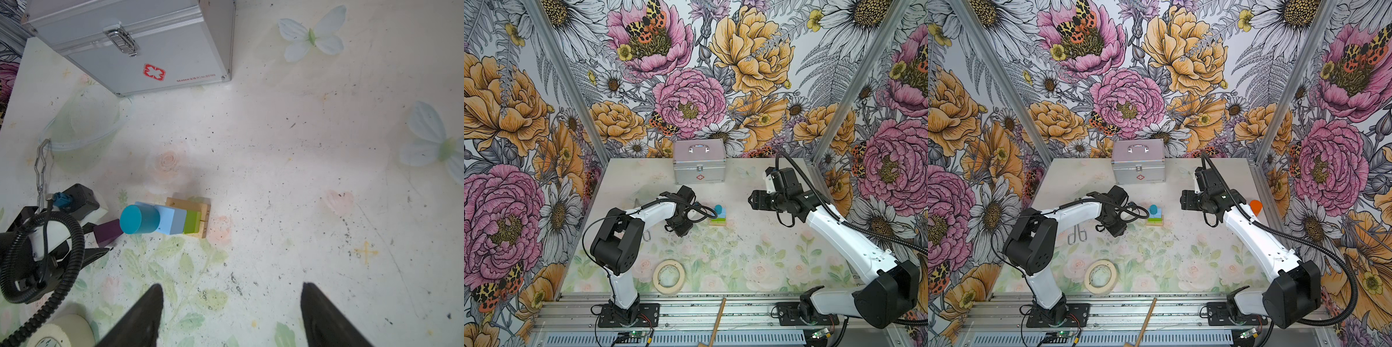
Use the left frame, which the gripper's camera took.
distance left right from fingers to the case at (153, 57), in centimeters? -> For the case at (153, 57): 11.9 cm to the left.
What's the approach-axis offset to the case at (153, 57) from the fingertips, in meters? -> About 0.292 m along the axis.
